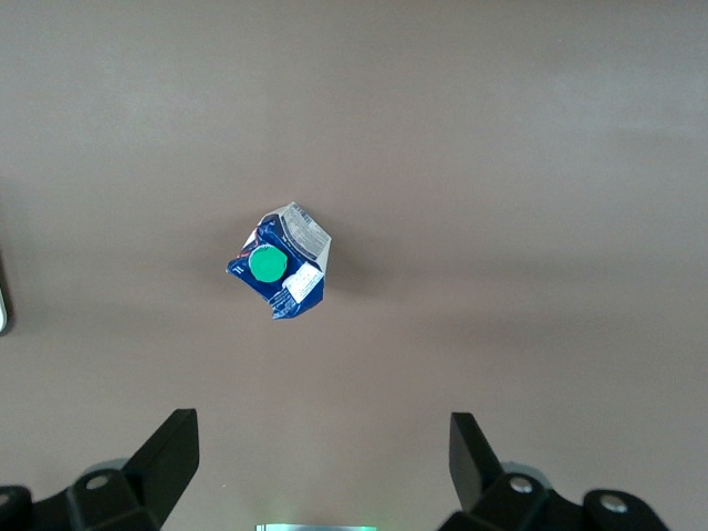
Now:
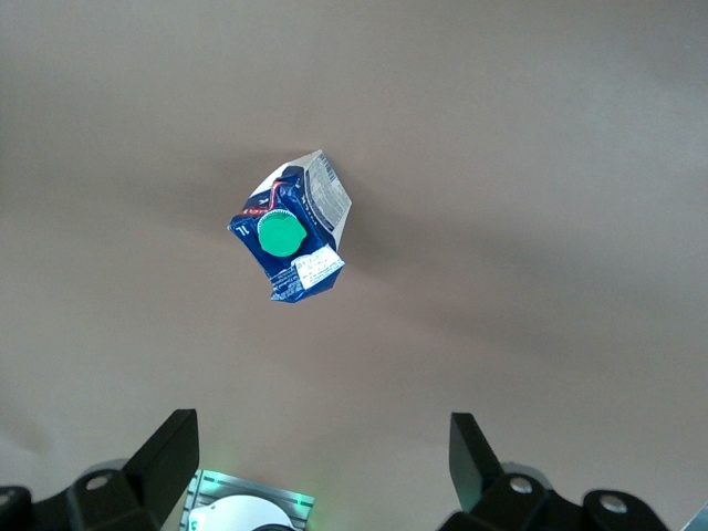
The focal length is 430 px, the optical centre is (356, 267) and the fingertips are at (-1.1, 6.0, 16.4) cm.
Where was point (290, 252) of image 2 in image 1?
[279, 276]
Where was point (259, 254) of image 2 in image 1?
[255, 285]
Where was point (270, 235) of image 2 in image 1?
[259, 266]
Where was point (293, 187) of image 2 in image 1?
[268, 225]
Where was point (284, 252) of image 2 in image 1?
[274, 277]
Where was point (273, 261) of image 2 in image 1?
[268, 287]
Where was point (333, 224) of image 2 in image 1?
[315, 254]
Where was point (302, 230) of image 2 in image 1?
[283, 255]
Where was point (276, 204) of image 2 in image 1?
[259, 242]
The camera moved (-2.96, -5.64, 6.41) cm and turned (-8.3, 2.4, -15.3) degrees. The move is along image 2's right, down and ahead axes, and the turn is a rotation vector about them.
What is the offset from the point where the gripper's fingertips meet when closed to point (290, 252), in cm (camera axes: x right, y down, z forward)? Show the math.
Match in image 1: (279, 276)
Lens distortion: small
Corrected for the turn = (279, 276) rotated by (8.3, -2.4, 15.3) degrees = (268, 190)
Shift in y = 190 − 252 = -62 px
Pixels from centre = 190 − 267 = -77 px
Depth = (focal length × move down − pixels from centre × move ahead) / shift = (430 × (-5.64) − (-77) × 6.41) / (-62) = (-2425.2 − (-493.57)) / (-62) = -1931.63 / (-62) = 31.2 cm
Right of the camera = (x − centre x) × depth / focal length = (290 − 356) × 31.2 / 430 = -4.8 cm
Down from the camera = (y − centre y) × depth / focal length = (252 − 267) × 31.2 / 430 = -1.1 cm
From the fingertips = (right, down, depth) − fingertips = (-4.8, -1.1, 31.2) − (-1.1, 6.0, 16.4) = (-3.7, -7.1, 14.8) cm
Would the fingertips close on that exact spot? no
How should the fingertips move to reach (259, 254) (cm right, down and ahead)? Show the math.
Match in image 1: (255, 285)
Lens distortion: small
Corrected for the turn = (255, 285) rotated by (8.3, -2.4, 15.3) degrees = (242, 193)
Shift in y = 193 − 254 = -61 px
Pixels from centre = 193 − 267 = -74 px
Depth = (focal length × move down − pixels from centre × move ahead) / shift = (430 × (-5.64) − (-74) × 6.41) / (-61) = (-2425.2 − (-474.34)) / (-61) = -1950.86 / (-61) = 32.0 cm
Right of the camera = (x − centre x) × depth / focal length = (259 − 356) × 32.0 / 430 = -7.2 cm
Down from the camera = (y − centre y) × depth / focal length = (254 − 267) × 32.0 / 430 = -1.0 cm
From the fingertips = (right, down, depth) − fingertips = (-7.2, -1.0, 32.0) − (-1.1, 6.0, 16.4) = (-6.1, -7.0, 15.6) cm
Would the fingertips close on that exact spot? no
